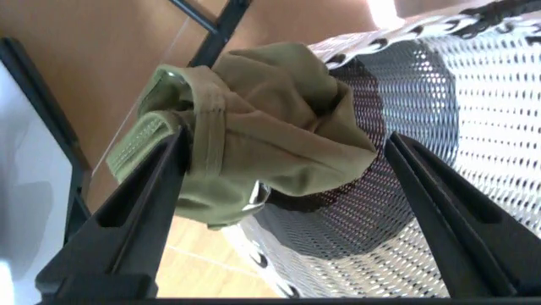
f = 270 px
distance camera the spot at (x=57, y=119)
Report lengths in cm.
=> 33.8
